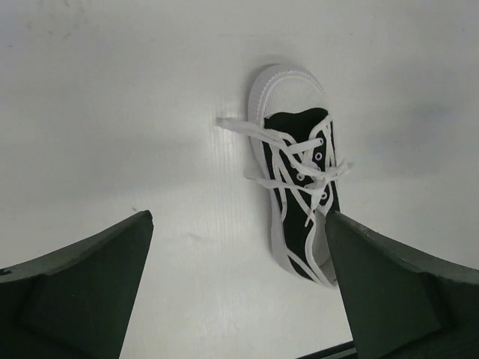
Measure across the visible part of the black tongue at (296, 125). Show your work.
Real size: about 2.9 cm
Edge pixels: (295, 114), (298, 142)
Apparent size = sqrt((298 - 295)^2 + (142 - 114)^2) = 28 px
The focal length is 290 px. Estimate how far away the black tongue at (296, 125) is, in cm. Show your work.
Distance from the camera = focal length * real size / apparent size = 290 * 2.9 / 28 = 30.0 cm
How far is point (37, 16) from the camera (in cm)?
25.6
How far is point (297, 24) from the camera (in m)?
0.320
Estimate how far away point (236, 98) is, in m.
0.321
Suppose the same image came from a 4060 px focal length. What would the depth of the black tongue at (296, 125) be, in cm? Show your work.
Distance from the camera = focal length * real size / apparent size = 4060 * 2.9 / 28 = 420.5 cm
